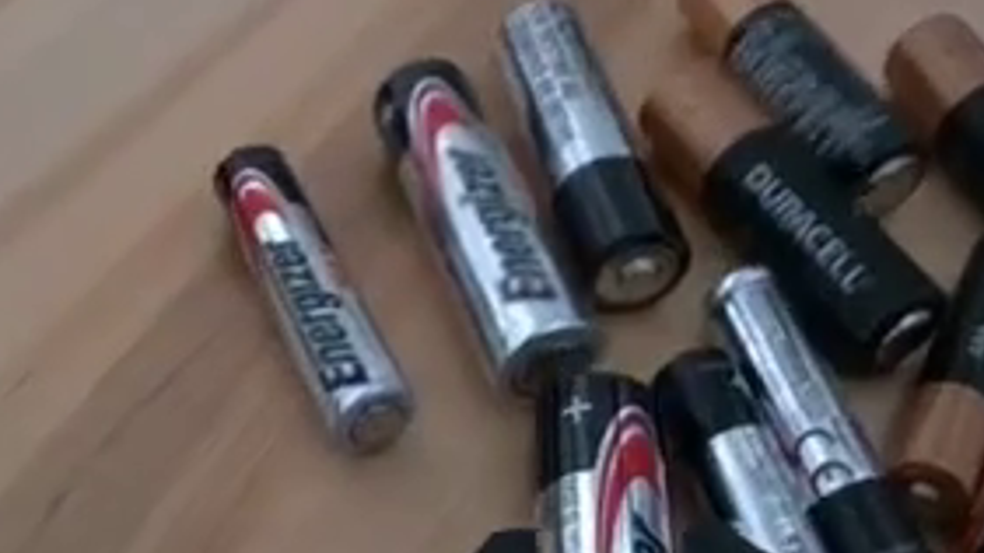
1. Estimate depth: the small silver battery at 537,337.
123 mm
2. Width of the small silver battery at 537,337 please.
12 mm
